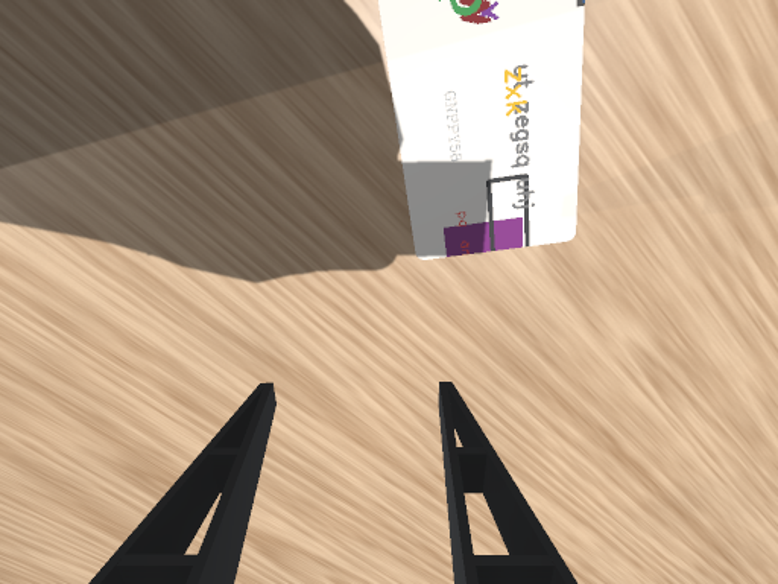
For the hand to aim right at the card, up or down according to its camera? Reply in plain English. In my own camera frame, to point at the card I have to go up.
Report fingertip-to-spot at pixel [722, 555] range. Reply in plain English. The gap from the gripper tips to the spot at pixel [722, 555] is around 10.3 inches.
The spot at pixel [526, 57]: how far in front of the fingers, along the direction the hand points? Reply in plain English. The spot at pixel [526, 57] lies ahead of the gripper tips, along the gripper axis, by 2.5 inches.
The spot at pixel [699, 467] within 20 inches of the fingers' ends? Yes
